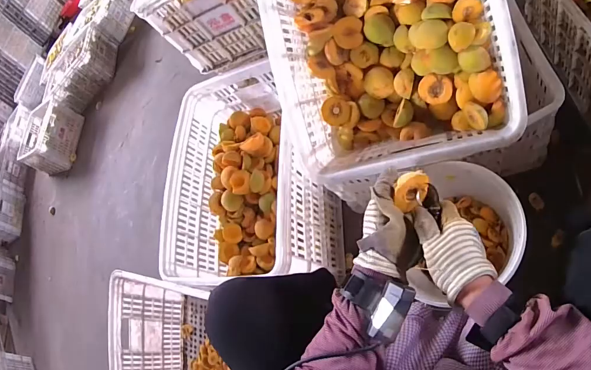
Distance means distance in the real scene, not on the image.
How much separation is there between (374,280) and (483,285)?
12.7 centimetres

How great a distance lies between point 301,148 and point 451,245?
0.283 m

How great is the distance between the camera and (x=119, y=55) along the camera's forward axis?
2049mm

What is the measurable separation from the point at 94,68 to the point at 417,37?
2018 mm

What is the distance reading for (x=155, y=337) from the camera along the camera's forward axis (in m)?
0.964

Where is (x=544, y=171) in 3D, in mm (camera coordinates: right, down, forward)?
(563, -22, 680)

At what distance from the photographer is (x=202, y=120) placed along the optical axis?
997 mm

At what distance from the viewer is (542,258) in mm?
655

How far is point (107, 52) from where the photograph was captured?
200.3 centimetres

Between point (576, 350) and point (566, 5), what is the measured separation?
65.8 centimetres

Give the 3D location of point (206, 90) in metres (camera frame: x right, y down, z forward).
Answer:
(-0.258, -0.251, 0.962)

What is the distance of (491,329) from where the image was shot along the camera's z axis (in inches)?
12.80

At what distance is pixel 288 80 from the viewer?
0.557 metres

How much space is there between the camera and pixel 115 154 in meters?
1.639

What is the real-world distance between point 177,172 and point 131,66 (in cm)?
132.7

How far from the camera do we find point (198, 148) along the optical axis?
0.975m

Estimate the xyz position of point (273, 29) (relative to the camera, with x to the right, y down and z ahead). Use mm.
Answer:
(-45, -243, 539)
